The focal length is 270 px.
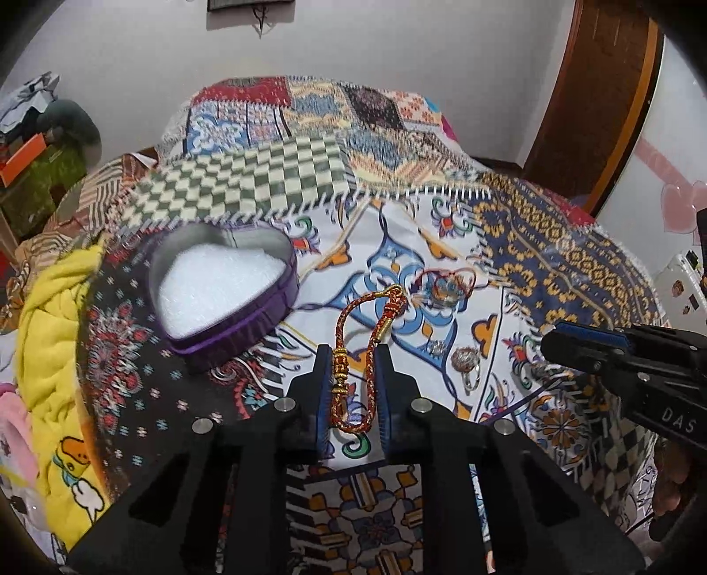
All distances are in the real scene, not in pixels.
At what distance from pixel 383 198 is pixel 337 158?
6.5 centimetres

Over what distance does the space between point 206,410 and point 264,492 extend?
0.091 m

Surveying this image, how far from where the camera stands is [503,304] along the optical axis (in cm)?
19.9

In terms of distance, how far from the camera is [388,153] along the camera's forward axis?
0.992 ft

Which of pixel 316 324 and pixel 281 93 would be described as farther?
pixel 281 93

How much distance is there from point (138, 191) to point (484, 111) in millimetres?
2011

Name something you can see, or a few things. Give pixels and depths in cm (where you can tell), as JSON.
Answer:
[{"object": "yellow blanket", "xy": [48, 354]}, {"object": "wooden door", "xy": [592, 97]}, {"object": "red-and-gold braided bracelet", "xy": [359, 354]}, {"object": "purple heart-shaped tin", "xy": [221, 292], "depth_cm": 14.6}, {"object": "silver stone ring", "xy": [466, 361]}]

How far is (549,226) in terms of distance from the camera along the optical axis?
9.41 inches

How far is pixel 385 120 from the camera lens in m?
0.585

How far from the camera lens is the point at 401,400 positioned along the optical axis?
0.270ft

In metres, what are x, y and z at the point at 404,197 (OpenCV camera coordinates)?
(0.045, -0.079, 0.235)

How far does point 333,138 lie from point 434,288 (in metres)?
0.195

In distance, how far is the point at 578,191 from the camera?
1.310 m

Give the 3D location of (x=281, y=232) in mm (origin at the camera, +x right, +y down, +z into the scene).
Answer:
(-48, -34, 172)

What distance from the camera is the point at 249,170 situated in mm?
244

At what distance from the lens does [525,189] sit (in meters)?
0.284

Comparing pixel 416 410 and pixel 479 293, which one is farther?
pixel 479 293

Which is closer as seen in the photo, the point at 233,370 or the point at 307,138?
the point at 233,370
